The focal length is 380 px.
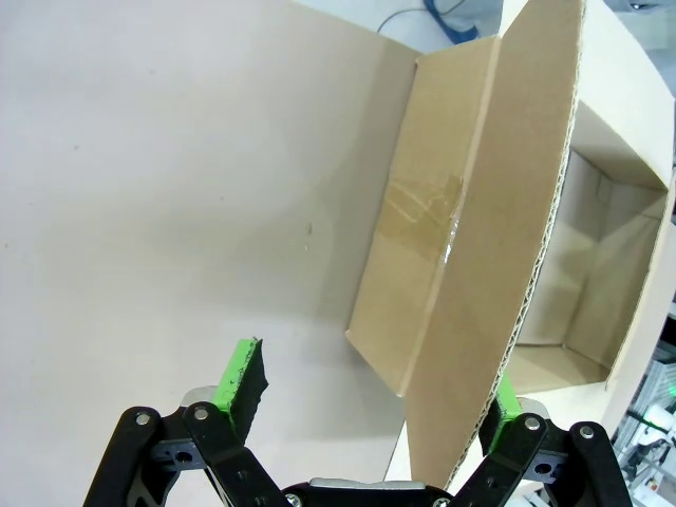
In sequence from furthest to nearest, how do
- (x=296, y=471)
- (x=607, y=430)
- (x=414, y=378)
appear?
(x=607, y=430), (x=296, y=471), (x=414, y=378)

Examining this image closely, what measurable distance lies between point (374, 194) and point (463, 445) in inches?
9.08

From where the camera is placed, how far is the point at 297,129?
0.913 feet

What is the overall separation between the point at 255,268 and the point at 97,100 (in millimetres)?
178

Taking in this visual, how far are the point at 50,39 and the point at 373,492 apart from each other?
329 mm

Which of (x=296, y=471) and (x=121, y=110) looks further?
(x=296, y=471)

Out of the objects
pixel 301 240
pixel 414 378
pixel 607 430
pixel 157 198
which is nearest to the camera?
pixel 414 378

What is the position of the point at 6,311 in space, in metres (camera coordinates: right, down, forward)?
(-0.271, 0.043, 0.228)

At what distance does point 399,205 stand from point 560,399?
26.2 cm

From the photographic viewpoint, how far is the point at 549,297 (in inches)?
16.71

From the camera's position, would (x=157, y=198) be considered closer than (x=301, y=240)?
Yes

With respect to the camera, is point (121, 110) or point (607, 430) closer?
point (121, 110)

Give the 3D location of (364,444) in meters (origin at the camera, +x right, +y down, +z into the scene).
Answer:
(0.029, 0.203, 0.387)

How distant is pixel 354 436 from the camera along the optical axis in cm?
37.9

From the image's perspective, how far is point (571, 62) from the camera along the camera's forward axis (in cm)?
9.1

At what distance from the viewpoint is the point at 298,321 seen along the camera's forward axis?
1.051 ft

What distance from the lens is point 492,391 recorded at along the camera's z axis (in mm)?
109

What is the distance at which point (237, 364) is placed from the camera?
0.121 meters

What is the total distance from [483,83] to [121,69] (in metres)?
0.243

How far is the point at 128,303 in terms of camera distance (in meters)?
0.267

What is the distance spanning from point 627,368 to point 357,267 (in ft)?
2.234

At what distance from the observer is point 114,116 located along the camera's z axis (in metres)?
0.229

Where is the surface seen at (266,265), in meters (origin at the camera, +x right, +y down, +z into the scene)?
(-0.056, 0.005, 0.298)
